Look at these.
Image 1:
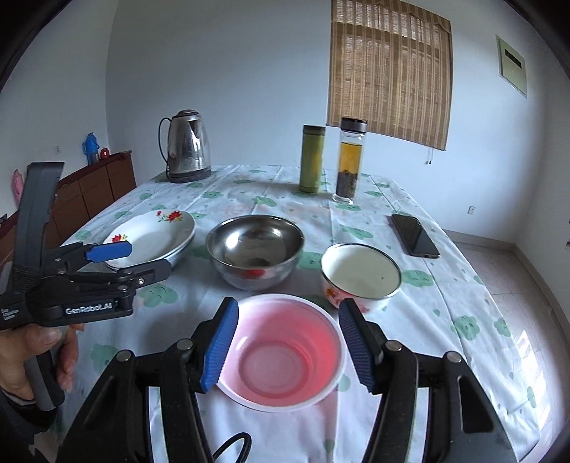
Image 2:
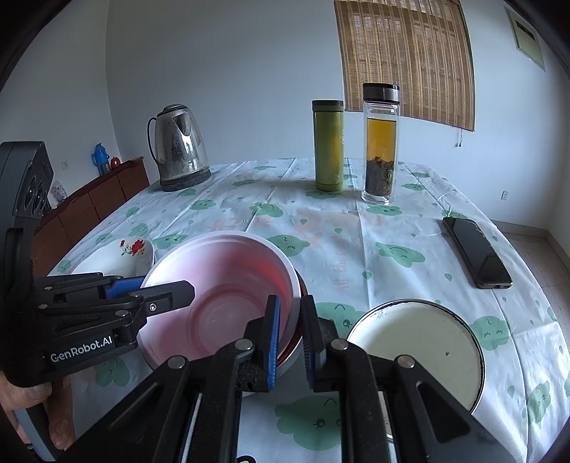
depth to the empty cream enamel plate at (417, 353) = 0.14m.
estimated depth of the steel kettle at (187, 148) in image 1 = 0.62m.
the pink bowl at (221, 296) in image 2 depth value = 0.18m.
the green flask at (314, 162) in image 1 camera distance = 0.54m.
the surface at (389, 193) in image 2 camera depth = 0.36m.
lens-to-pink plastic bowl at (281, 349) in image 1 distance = 0.21m.
